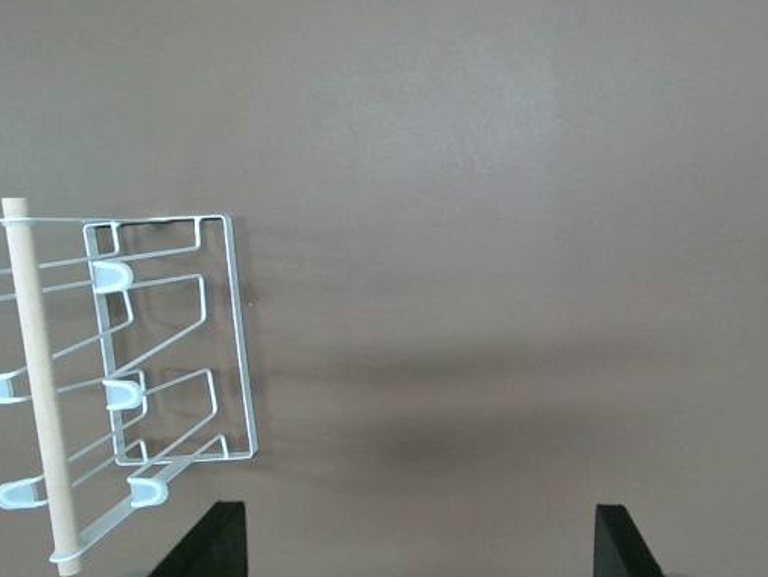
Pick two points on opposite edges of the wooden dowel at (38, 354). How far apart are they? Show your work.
True span: about 23.3 cm
Opposite edges: (14, 198), (69, 553)
Apparent span = sqrt((69 - 14)^2 + (553 - 198)^2) = 359 px
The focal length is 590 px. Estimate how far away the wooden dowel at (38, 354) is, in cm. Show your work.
Depth = focal length * true span / apparent span = 590 * 23.3 / 359 = 38.3 cm
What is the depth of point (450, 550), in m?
0.57
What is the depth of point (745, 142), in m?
0.51
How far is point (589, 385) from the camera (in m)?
0.54
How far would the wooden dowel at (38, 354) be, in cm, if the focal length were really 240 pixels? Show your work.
Depth = focal length * true span / apparent span = 240 * 23.3 / 359 = 15.6 cm
